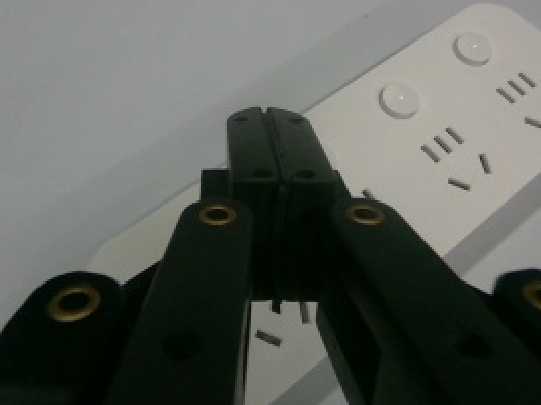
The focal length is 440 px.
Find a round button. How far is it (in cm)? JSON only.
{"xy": [398, 96], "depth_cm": 16.5}
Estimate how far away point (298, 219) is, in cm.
8.5
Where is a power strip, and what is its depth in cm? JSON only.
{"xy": [442, 130], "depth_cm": 16.1}
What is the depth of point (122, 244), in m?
0.143
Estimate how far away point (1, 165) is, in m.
0.188
